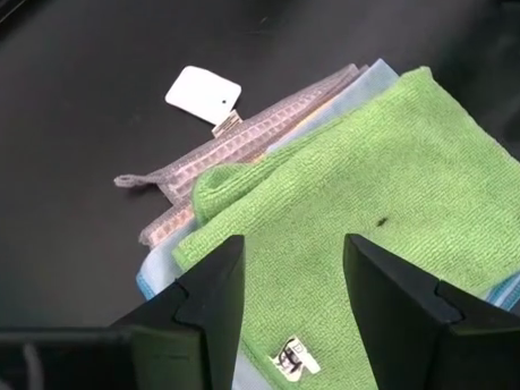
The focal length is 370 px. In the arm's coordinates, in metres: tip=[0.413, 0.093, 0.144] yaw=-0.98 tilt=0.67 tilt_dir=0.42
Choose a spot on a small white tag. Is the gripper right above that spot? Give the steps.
Small white tag: pixel (293, 359)
Going straight down, the gripper lands at: (257, 277)
Error right in the picture ≈ 0.020 m
Error up in the picture ≈ -0.042 m
Picture right, in the arm's axes = (cos(yaw), sin(yaw)) = (cos(-0.98), sin(-0.98)) = (0.557, -0.830)
Picture up, in the arm's axes = (-sin(yaw), cos(yaw)) = (0.830, 0.557)
Move = error right × picture right + error up × picture up = 0.020 × (0.557, -0.830) + (-0.042) × (0.830, 0.557) = (-0.024, -0.040) m
New position = tip + move = (0.413, 0.093) + (-0.024, -0.040) = (0.389, 0.053) m
Length of the move = √((-0.024)² + (-0.040)²) = 0.047 m
Lined up (within 0.02 m)? 0.047 ≥ 0.02, so no
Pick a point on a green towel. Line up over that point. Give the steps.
Green towel: pixel (399, 176)
Going straight down, the gripper lands at: (257, 277)
Error right in the picture ≈ 0.087 m
Error up in the picture ≈ 0.062 m
Picture right, in the arm's axes = (cos(yaw), sin(yaw)) = (cos(-0.98), sin(-0.98)) = (0.557, -0.830)
Picture up, in the arm's axes = (-sin(yaw), cos(yaw)) = (0.830, 0.557)
Move = error right × picture right + error up × picture up = 0.087 × (0.557, -0.830) + 0.062 × (0.830, 0.557) = (0.100, -0.038) m
New position = tip + move = (0.413, 0.093) + (0.100, -0.038) = (0.513, 0.055) m
Length of the move = √(0.100² + (-0.038)²) = 0.107 m
Lined up before the move (within 0.02 m)? 0.107 ≥ 0.02, so no
